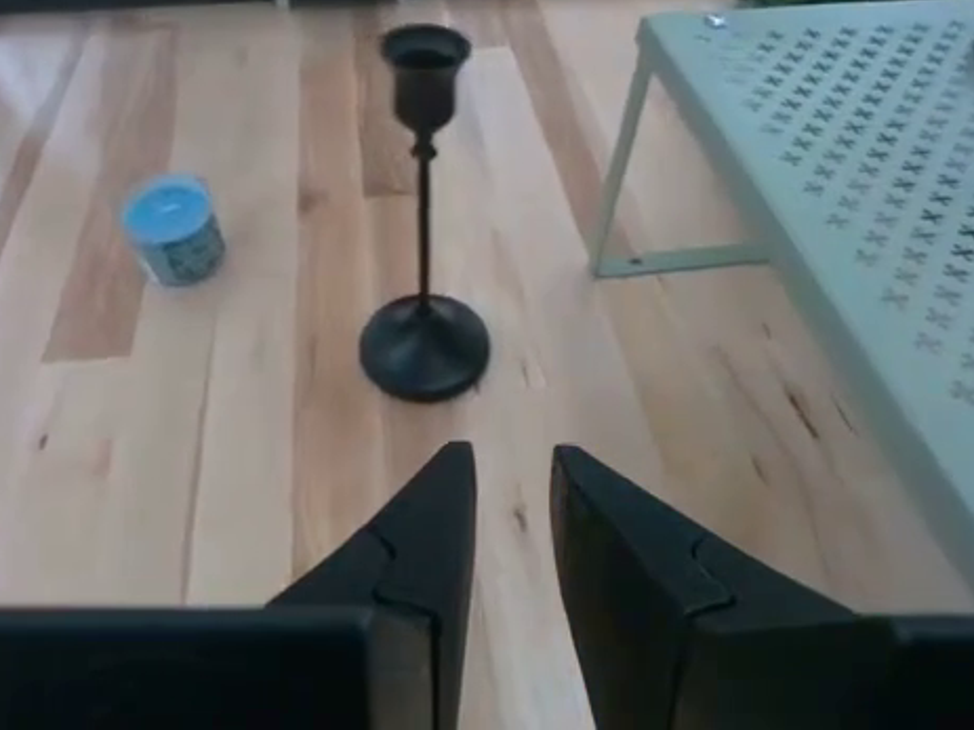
camera-to-blue holder seen at 169,221 distance ... 37.5 centimeters.
true width of the blue holder seen at 169,221 ... 4.5 centimeters.
the black candle holder seen at 421,339 camera depth ... 35.0 centimeters.
longest side of the blue holder seen at 169,221 ... 6.4 centimeters.
